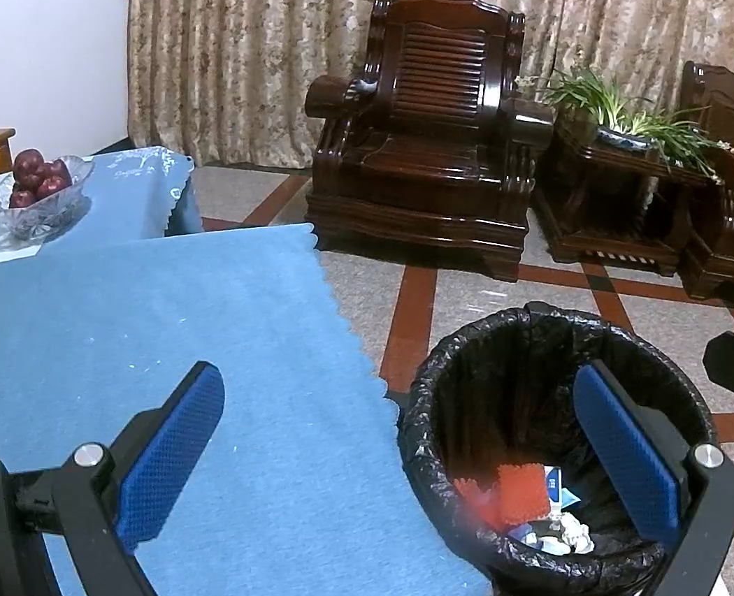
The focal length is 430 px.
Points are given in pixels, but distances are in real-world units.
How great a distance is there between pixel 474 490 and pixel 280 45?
2198mm

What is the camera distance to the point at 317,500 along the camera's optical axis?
0.331 metres

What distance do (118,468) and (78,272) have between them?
0.624 metres

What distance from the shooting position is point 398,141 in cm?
166.9

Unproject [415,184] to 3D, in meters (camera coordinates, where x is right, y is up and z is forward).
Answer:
(0.161, 0.376, 1.394)

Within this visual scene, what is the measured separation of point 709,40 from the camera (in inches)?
54.19

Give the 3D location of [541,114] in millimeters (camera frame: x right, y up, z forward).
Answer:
(550, 574, 1191)

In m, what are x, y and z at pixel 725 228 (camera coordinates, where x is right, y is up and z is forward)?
(1.407, 0.230, 1.245)

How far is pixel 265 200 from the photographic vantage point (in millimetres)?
1958

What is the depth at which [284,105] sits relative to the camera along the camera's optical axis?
2131mm

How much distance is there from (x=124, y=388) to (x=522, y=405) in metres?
0.485

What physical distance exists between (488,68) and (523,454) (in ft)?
5.458

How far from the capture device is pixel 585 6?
146.6 centimetres

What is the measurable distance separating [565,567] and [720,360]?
0.234 metres

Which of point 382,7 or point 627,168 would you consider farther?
point 382,7

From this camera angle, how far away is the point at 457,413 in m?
0.474

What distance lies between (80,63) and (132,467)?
8.279ft

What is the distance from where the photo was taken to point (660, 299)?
143.1 centimetres

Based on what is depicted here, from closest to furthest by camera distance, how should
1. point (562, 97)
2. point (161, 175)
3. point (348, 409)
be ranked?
point (348, 409) < point (161, 175) < point (562, 97)

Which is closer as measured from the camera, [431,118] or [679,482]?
[679,482]

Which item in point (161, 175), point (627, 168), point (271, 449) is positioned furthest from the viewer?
point (627, 168)

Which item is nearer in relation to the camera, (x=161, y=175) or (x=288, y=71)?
(x=161, y=175)

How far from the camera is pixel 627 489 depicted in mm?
78
